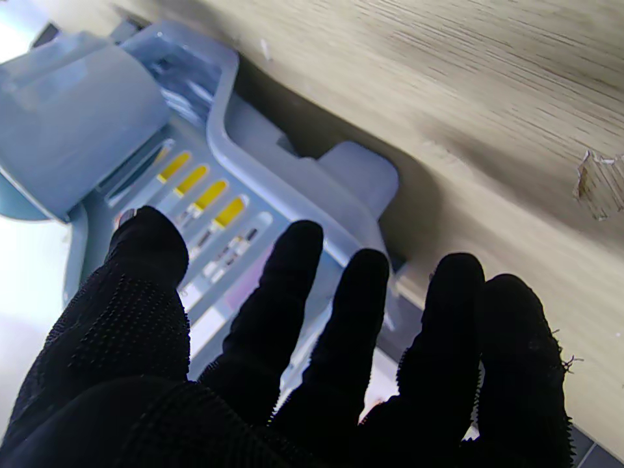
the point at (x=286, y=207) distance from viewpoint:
19.0cm
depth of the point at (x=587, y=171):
12.3cm
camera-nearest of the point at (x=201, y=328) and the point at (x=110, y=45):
The point at (x=201, y=328)
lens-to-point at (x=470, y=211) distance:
20.1cm
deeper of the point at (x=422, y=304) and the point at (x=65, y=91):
The point at (x=422, y=304)
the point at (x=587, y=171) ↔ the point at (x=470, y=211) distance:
7.8cm
